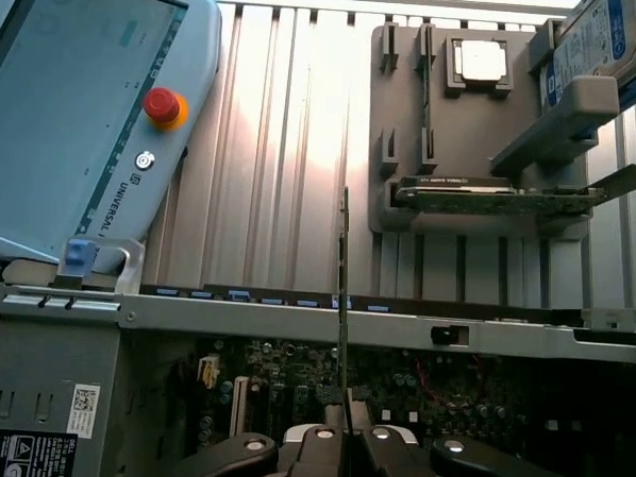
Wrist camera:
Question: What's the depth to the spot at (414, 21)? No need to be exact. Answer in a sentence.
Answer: The estimated depth of the spot at (414, 21) from the camera is 44cm.

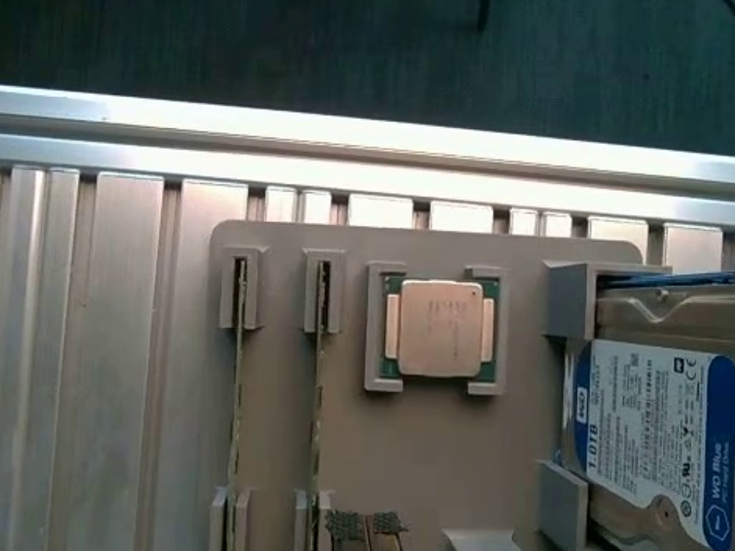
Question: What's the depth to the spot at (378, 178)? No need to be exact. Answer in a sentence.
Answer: The estimated depth of the spot at (378, 178) from the camera is 30cm.

